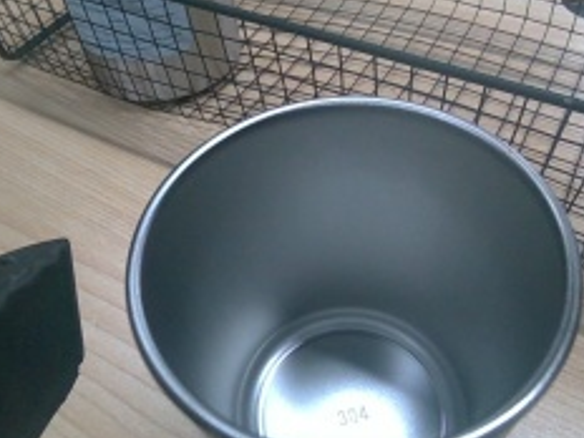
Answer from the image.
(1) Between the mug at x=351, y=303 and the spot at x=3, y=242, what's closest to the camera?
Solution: mug at x=351, y=303
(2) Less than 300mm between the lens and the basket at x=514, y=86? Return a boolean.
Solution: True
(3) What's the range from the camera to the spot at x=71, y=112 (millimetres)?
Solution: 304
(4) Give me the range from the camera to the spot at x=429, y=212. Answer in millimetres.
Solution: 139
